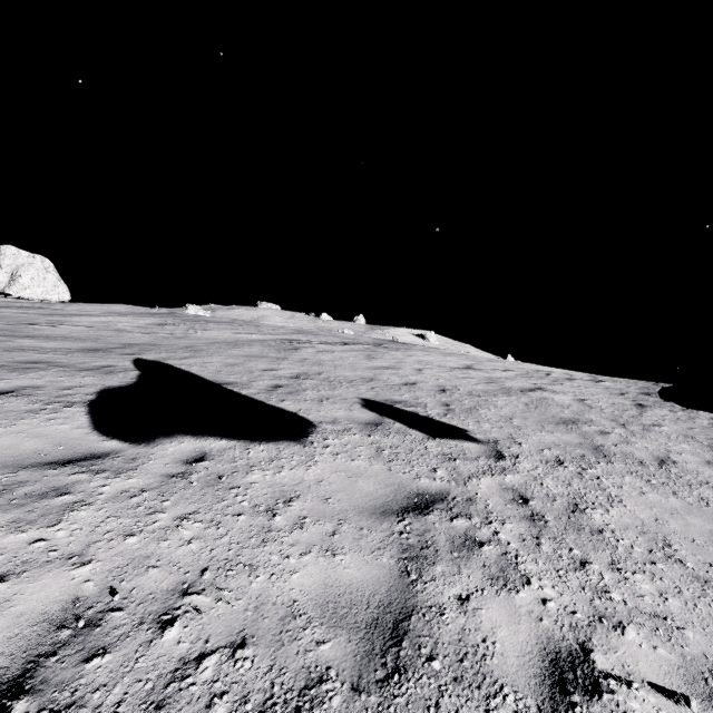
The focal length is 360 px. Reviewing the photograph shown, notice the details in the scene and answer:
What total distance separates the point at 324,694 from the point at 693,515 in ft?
16.9

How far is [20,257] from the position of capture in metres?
41.9

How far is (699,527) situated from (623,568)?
180 cm

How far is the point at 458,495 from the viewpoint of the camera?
174 inches

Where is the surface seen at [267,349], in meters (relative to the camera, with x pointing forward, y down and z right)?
(13.93, -0.28, -3.46)

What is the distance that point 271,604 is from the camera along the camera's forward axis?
8.39 feet

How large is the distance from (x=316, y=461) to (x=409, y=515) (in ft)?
4.95

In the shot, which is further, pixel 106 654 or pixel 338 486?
pixel 338 486

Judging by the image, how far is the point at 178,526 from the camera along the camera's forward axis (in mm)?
3248

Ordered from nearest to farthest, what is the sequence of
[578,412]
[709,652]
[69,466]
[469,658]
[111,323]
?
1. [469,658]
2. [709,652]
3. [69,466]
4. [578,412]
5. [111,323]

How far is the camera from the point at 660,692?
2260 millimetres

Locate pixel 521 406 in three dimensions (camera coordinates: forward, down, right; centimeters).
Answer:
(926, 129, 430)

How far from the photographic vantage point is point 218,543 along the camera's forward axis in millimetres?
3100

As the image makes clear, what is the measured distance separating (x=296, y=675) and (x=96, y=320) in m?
19.0

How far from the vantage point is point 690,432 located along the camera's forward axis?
838 centimetres

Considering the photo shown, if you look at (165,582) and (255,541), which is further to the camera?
(255,541)

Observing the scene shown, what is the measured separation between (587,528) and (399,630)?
276 centimetres

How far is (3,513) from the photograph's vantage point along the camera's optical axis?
10.3ft

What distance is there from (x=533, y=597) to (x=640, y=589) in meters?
1.08

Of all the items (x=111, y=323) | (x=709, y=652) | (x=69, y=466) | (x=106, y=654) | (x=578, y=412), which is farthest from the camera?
(x=111, y=323)

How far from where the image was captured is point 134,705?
6.11 feet

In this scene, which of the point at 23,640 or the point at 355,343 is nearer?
the point at 23,640

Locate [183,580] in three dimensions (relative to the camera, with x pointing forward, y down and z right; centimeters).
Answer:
(267, 168, -130)
